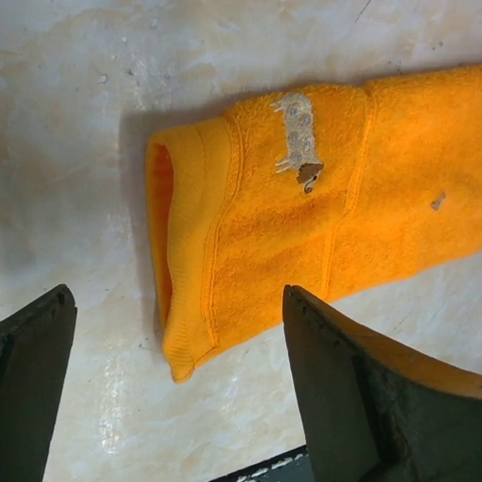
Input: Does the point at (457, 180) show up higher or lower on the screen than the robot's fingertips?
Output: Higher.
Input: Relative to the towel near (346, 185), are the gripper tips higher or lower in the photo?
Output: Lower.
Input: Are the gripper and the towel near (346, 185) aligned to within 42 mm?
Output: No.
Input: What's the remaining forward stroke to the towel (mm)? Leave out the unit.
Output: 67
